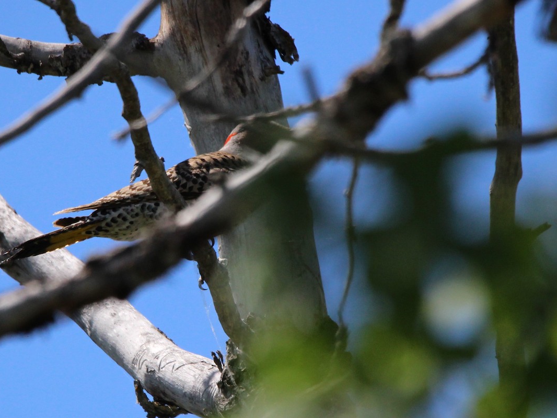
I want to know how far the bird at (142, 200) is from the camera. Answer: The depth is 89.1 centimetres.
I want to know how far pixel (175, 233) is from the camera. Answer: The depth is 37.1 centimetres.
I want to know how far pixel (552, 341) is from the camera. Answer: The depth is 37.3 centimetres.
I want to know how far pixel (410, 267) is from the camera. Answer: The depth is 37.6 centimetres.
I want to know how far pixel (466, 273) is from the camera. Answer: The depth is 37.3 centimetres.
